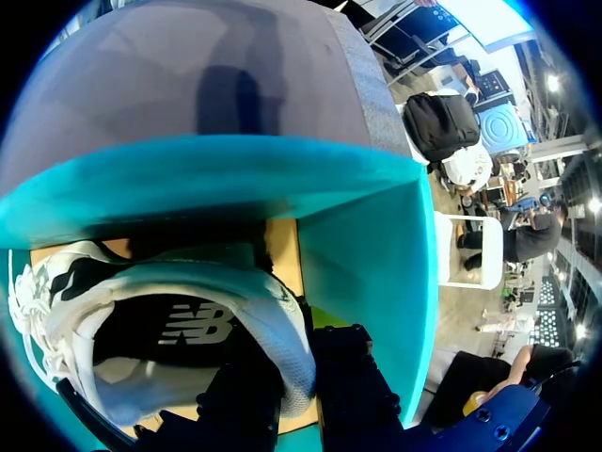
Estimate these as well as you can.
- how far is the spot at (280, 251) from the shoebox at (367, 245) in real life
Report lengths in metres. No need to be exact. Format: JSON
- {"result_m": 0.10}
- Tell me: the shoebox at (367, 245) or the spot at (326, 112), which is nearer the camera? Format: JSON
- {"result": "shoebox at (367, 245)"}
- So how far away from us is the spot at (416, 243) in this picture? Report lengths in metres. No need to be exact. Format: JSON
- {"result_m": 0.08}
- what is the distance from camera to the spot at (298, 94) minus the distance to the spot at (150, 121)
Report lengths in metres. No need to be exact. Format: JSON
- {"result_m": 0.07}
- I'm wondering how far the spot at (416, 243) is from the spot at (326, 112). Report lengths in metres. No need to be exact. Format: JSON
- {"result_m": 0.22}
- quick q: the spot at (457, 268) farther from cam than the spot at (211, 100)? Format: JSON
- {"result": true}
